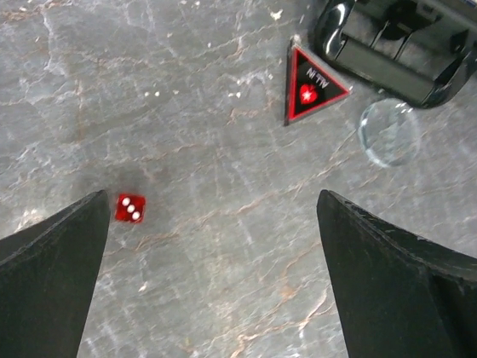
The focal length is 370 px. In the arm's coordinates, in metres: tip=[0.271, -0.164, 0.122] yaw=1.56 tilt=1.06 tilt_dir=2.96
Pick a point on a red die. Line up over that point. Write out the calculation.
Red die: at (130, 202)
Going straight down, the gripper lands at: (168, 204)
Gap right in the image: about -0.027 m
Gap up in the image: about 0.002 m
Image right, in the arm's axes = (cos(yaw), sin(yaw)) = (cos(1.56), sin(1.56)) = (0.011, 1.000)
Image up, in the arm's axes = (-sin(yaw), cos(yaw)) = (-1.000, 0.011)
Move = gap right * image right + gap up * image up = -0.027 * (0.011, 1.000) + 0.002 * (-1.000, 0.011) = (-0.002, -0.027) m
Target = tip + move = (0.271, -0.164) + (-0.002, -0.027) = (0.269, -0.191) m
Distance to move = sqrt((-0.002)^2 + (-0.027)^2) = 0.027 m
Already lined up (within 0.02 m)? 0.027 >= 0.02, so no
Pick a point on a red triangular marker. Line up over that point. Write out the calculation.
Red triangular marker: at (316, 89)
Going straight down, the gripper lands at: (168, 204)
Gap right in the image: about 0.113 m
Gap up in the image: about 0.089 m
Image right, in the arm's axes = (cos(yaw), sin(yaw)) = (cos(1.56), sin(1.56)) = (0.011, 1.000)
Image up, in the arm's axes = (-sin(yaw), cos(yaw)) = (-1.000, 0.011)
Move = gap right * image right + gap up * image up = 0.113 * (0.011, 1.000) + 0.089 * (-1.000, 0.011) = (-0.088, 0.114) m
Target = tip + move = (0.271, -0.164) + (-0.088, 0.114) = (0.183, -0.050) m
Distance to move = sqrt((-0.088)^2 + 0.114^2) = 0.144 m
Already lined up (within 0.02 m)? 0.144 >= 0.02, so no
